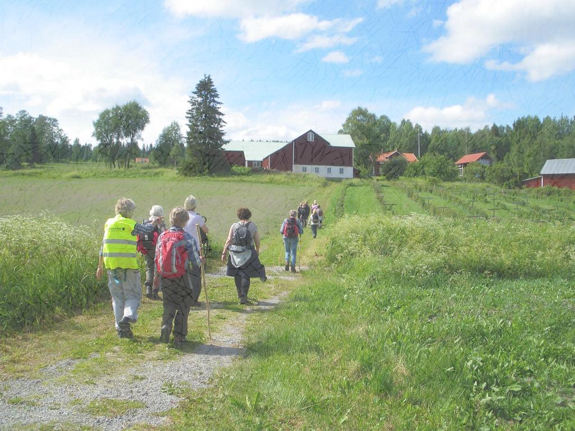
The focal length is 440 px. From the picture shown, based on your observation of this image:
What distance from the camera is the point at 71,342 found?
5.79m

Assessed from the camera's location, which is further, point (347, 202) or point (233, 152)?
point (233, 152)

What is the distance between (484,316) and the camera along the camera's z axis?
6.75 meters

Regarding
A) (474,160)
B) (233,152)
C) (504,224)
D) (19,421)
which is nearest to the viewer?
(19,421)

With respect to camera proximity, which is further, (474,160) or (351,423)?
(474,160)

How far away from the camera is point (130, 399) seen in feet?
13.9

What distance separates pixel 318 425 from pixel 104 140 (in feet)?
21.7

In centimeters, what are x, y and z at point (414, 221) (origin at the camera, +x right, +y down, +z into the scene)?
(388, 18, 1334)

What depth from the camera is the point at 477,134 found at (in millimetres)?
12656

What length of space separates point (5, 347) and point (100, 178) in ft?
61.2

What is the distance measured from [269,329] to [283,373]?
1.63 meters

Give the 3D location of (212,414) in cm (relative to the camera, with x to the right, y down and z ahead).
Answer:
(-68, 181, 397)

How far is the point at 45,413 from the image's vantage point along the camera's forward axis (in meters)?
3.87

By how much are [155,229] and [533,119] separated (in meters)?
9.87

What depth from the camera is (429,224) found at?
13125mm

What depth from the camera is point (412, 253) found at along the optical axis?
10695 mm

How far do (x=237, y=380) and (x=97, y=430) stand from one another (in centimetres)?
146

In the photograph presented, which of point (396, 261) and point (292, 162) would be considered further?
point (292, 162)

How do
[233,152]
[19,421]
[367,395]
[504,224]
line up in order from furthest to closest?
[233,152] → [504,224] → [367,395] → [19,421]

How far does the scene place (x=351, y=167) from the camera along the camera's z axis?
6094 cm

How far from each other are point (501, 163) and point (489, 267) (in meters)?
8.34

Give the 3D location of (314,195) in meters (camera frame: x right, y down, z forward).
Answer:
(2.59, -1.95, 41.59)

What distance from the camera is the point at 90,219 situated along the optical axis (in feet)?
66.6
